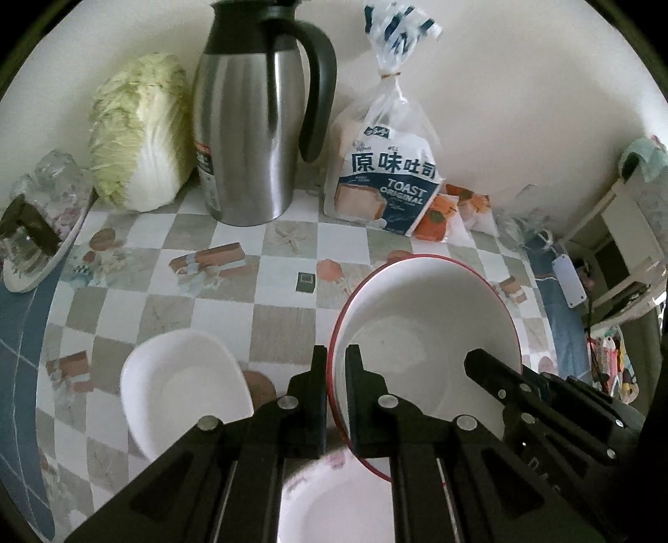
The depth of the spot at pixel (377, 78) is 247mm.
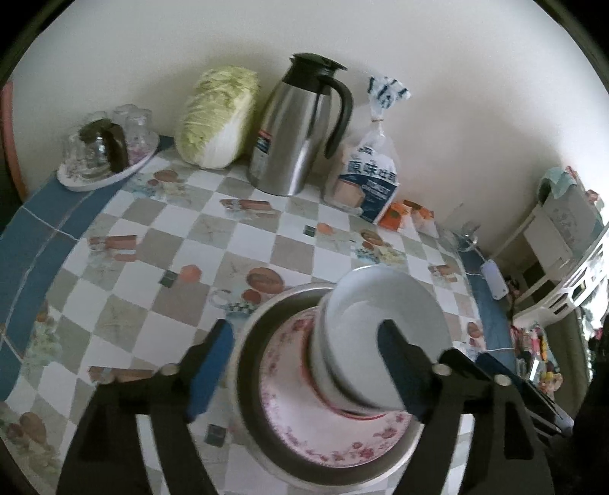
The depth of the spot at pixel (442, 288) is 439mm.
